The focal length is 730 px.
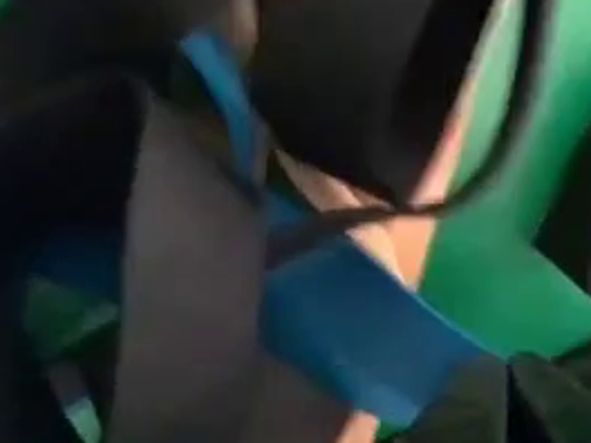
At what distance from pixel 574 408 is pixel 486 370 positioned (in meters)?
0.01

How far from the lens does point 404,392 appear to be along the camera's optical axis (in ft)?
0.41

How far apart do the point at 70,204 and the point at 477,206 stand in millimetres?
81

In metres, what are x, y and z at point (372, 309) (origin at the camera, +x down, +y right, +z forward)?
(0.015, 0.013, 0.119)

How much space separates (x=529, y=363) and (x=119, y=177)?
0.06m

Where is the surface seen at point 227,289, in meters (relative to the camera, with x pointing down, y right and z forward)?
(0.009, -0.008, 0.093)

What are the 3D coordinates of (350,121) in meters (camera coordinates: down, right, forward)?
(-0.014, 0.008, 0.100)

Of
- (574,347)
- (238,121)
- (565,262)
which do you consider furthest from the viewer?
(574,347)

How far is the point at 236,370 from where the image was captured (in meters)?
0.10

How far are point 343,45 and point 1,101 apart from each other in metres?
0.04

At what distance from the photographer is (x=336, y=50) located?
0.10 metres

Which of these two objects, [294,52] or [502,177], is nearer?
[294,52]

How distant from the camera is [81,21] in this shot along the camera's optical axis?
100 millimetres

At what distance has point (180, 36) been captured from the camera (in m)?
0.10

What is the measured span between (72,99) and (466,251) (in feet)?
0.30

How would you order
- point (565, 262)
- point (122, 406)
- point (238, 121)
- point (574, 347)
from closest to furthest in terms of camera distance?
1. point (122, 406)
2. point (238, 121)
3. point (565, 262)
4. point (574, 347)

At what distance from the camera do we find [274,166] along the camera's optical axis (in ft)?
0.37

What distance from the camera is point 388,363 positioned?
123mm

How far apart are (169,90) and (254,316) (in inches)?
1.25

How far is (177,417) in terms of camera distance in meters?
0.09

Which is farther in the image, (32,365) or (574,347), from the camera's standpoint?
(574,347)

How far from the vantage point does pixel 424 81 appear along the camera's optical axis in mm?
103

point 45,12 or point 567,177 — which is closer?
point 45,12
